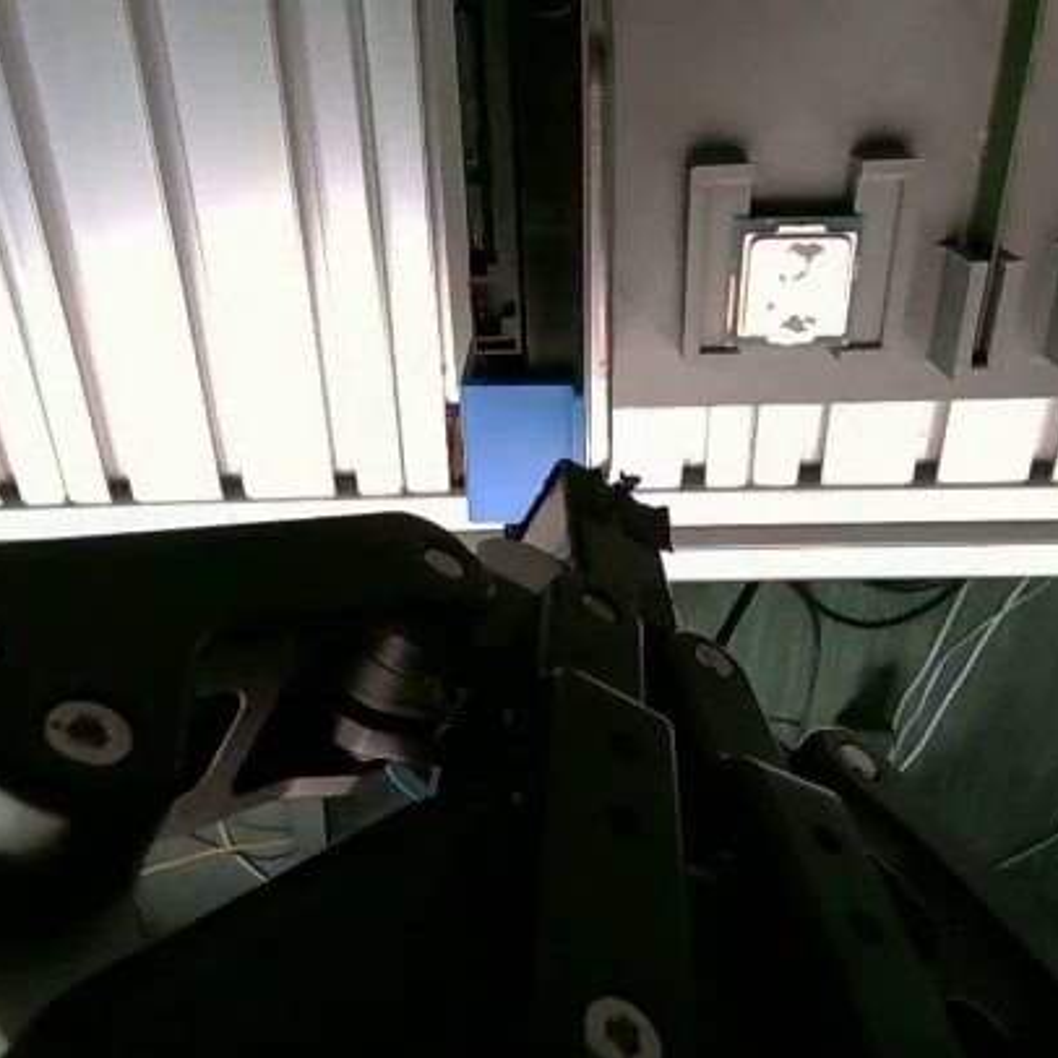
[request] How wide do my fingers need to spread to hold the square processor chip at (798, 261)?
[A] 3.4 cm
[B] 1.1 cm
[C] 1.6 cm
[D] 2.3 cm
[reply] [A] 3.4 cm
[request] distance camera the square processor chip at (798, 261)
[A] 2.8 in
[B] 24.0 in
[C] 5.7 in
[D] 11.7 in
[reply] [D] 11.7 in
